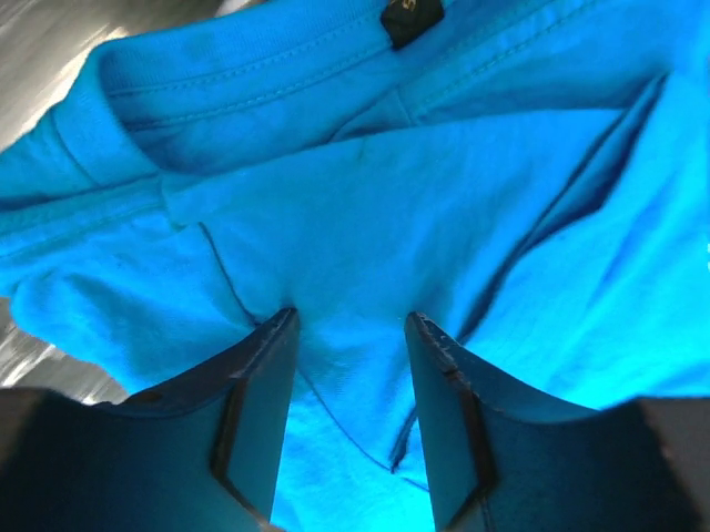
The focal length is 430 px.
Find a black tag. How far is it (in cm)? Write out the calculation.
Position in the image: (411, 17)
Endpoints: (382, 25), (435, 25)
Apparent size = 435 - 382 = 53 px
Physical size: about 1.5 cm
Distance = focal length * physical size / apparent size = 430 * 1.5 / 53 = 12.2 cm
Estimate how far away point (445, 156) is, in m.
0.138
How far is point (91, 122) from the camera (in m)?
0.114
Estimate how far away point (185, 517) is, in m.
0.064
